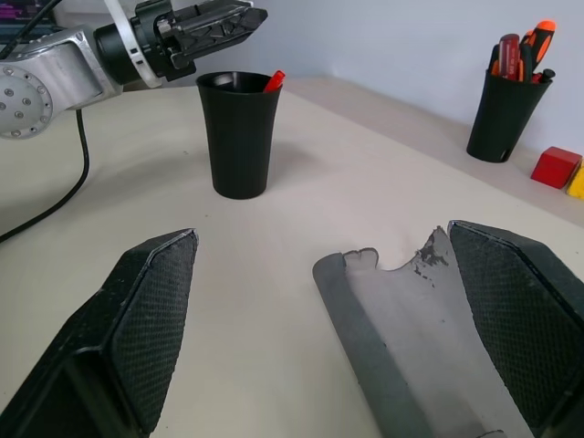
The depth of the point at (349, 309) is 0.249 m.
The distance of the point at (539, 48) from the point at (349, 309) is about 0.429 m.
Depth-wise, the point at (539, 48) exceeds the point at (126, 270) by 0.371 m.
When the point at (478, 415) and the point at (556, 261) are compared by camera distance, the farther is the point at (478, 415).
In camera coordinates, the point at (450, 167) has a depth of 0.482 m.
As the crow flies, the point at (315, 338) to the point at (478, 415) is 0.102 m.
